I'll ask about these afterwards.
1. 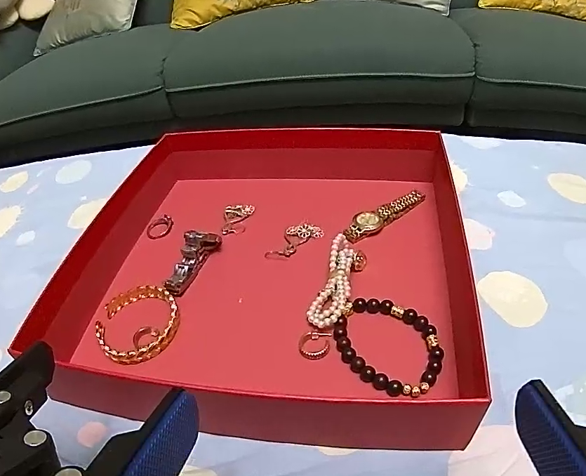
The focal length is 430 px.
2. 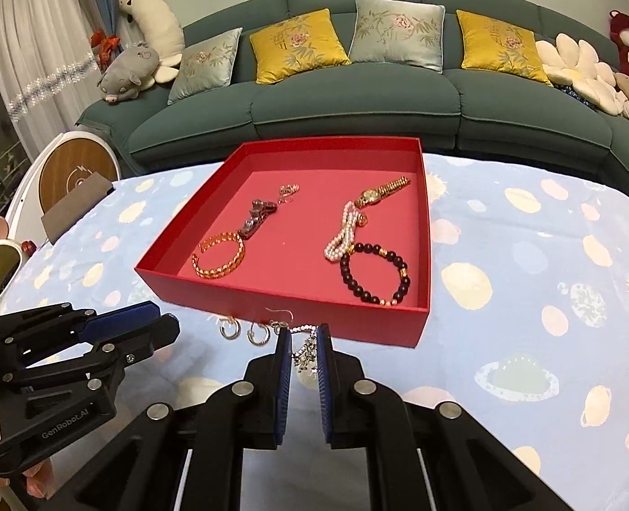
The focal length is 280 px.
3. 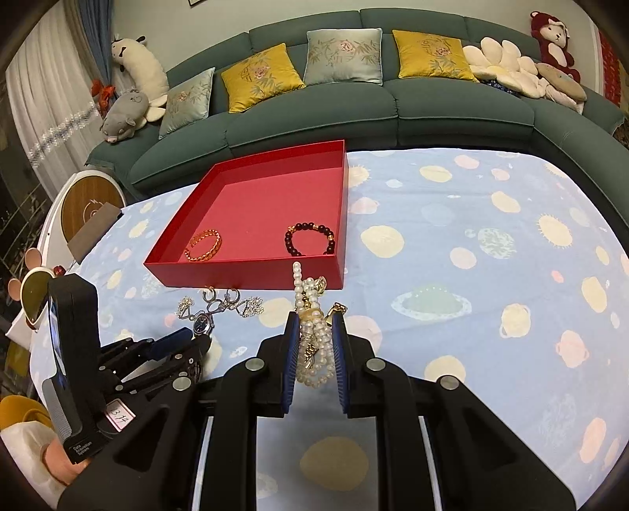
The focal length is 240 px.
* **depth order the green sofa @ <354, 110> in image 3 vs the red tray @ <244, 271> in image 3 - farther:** The green sofa
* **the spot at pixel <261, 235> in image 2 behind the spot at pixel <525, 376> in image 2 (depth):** 14.9 cm
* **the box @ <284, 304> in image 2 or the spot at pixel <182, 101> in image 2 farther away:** The spot at pixel <182, 101> in image 2
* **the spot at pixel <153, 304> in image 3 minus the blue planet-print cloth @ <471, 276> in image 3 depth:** 6.5 cm
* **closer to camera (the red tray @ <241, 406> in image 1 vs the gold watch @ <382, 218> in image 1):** The red tray
